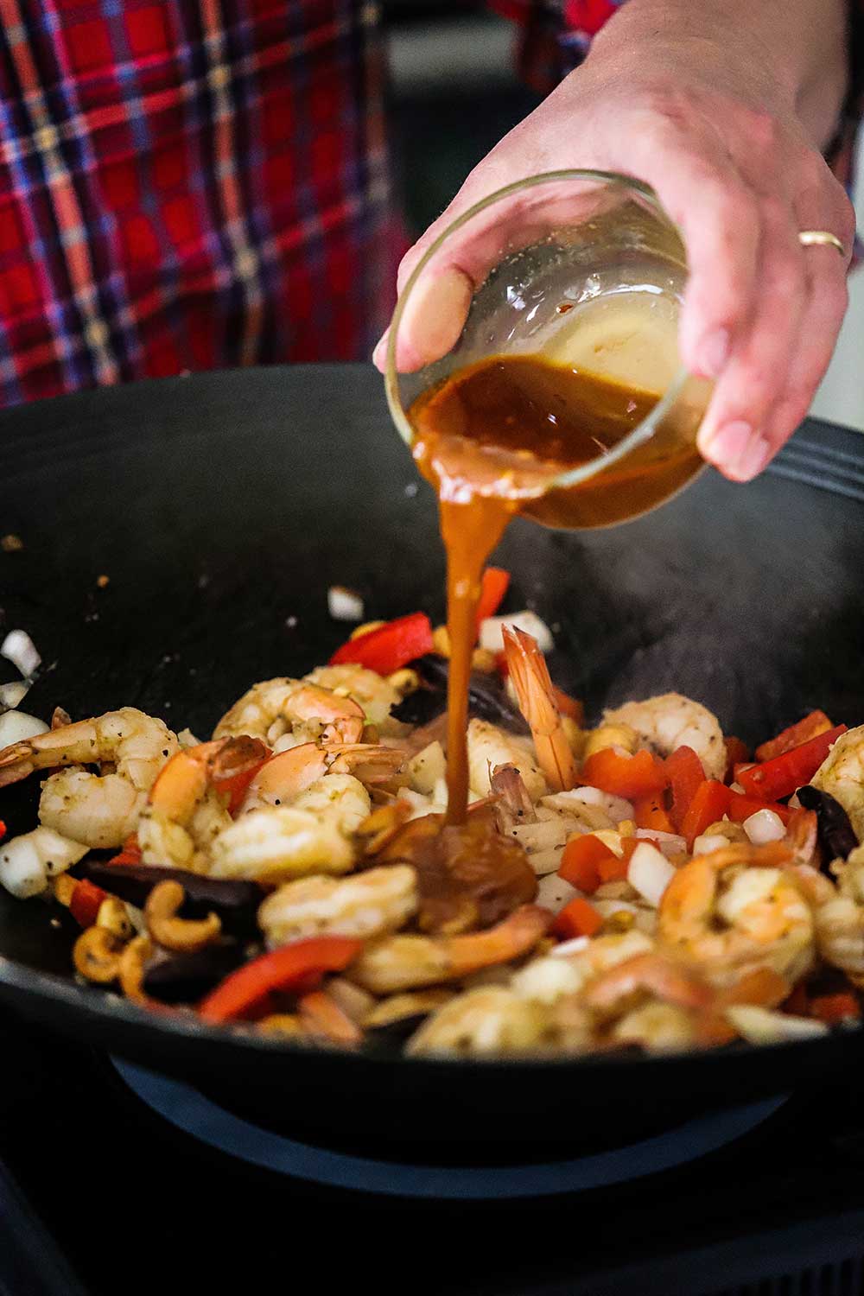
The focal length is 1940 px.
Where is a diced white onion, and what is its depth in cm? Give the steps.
Pixel: (771, 1026)
Edges: (728, 1019), (827, 1033)
Size in pixels = sqrt((827 - 728)^2 + (1033 - 1019)^2) = 100 px
True size: about 2.7 cm
Depth = focal length * true size / size in pixels = 1940 * 2.7 / 100 = 52.4 cm
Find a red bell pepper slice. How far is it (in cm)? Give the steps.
Pixel: (277, 976)
Edges: (199, 1013), (362, 941)
Size in pixels = sqrt((362 - 199)^2 + (1013 - 941)^2) = 178 px
True size: about 5.1 cm
Depth = focal length * true size / size in pixels = 1940 * 5.1 / 178 = 55.6 cm
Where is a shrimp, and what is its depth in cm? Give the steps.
Pixel: (447, 954)
Edges: (352, 977), (548, 923)
Size in pixels = sqrt((548 - 352)^2 + (977 - 923)^2) = 203 px
True size: about 5.9 cm
Depth = focal length * true size / size in pixels = 1940 * 5.9 / 203 = 56.4 cm
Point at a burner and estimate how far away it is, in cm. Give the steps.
Pixel: (438, 1177)
Edges: (122, 1078), (765, 1120)
Size in pixels = sqrt((765 - 122)^2 + (1120 - 1078)^2) = 644 px
True size: about 19.7 cm
Depth = focal length * true size / size in pixels = 1940 * 19.7 / 644 = 59.3 cm
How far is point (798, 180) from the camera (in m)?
0.61
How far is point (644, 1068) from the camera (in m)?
0.49
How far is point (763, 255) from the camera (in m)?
0.56
